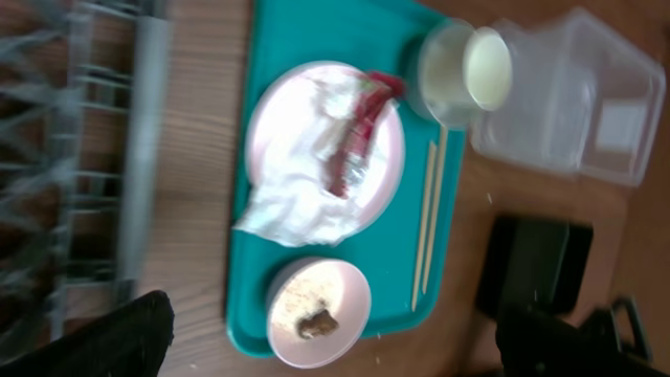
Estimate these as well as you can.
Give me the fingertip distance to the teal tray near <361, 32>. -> Estimated at 352 millimetres.
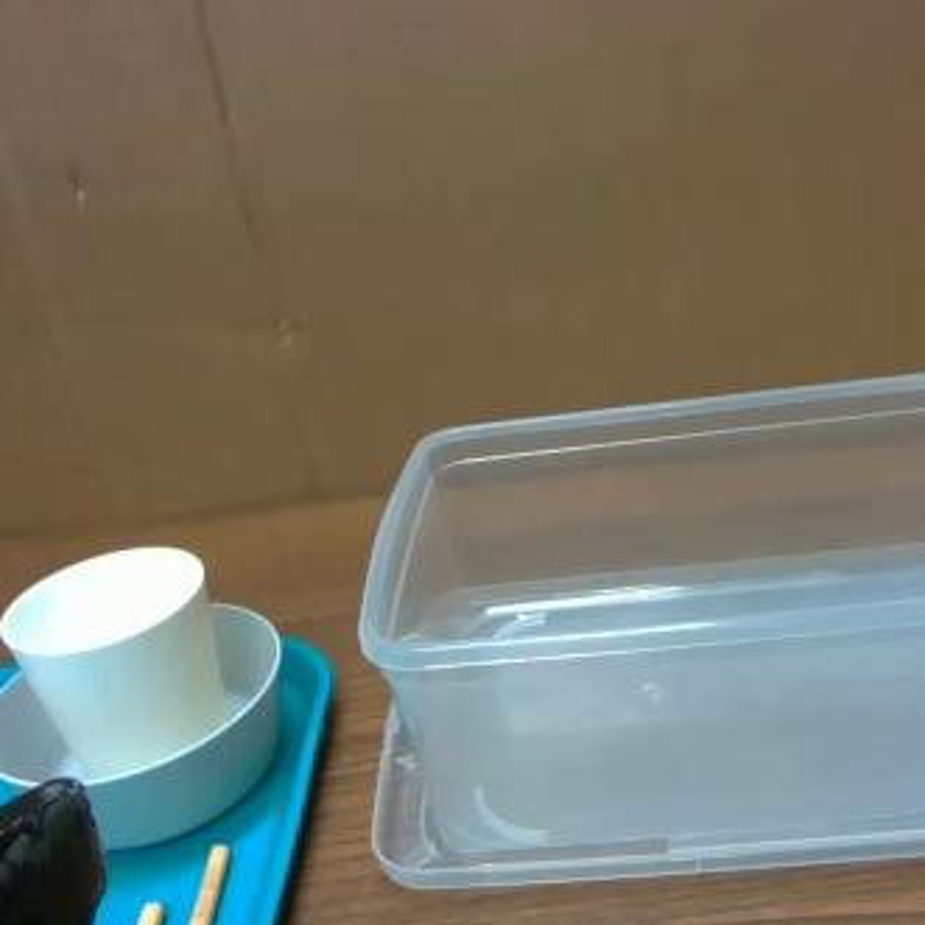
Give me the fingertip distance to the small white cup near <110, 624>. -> Estimated at 292 millimetres.
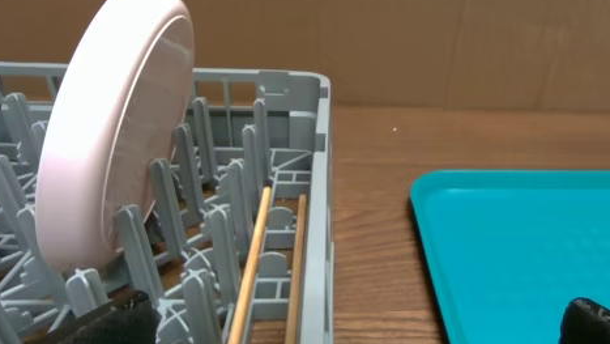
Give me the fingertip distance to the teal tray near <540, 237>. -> Estimated at 325 millimetres.
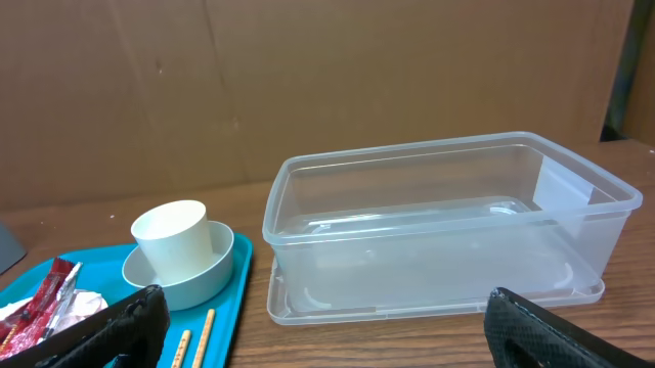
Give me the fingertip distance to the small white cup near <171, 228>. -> Estimated at 290 millimetres.
